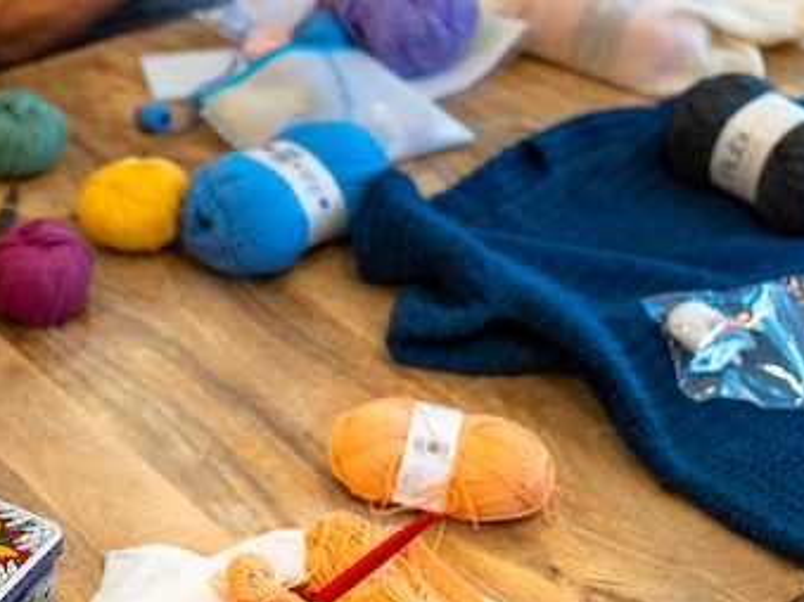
Give me the depth of the blue yarn ball at column 269, row 205. Answer in metres.

1.67 metres

Depth check: is the plastic packaging at column 328, row 100 in front of the orange yarn skein at column 475, row 463 from the camera's point of view? Return a boolean.

false

From this vantage point, how far off is the spot at pixel column 162, row 389? Answer in metres.

1.60 metres

Would you say the spot at pixel column 610, row 508 sits under 2 metres away from the camera? Return a boolean.

true

Is the spot at pixel column 729, row 349 in excess of 0.88 metres from the lens? Return a boolean.

true

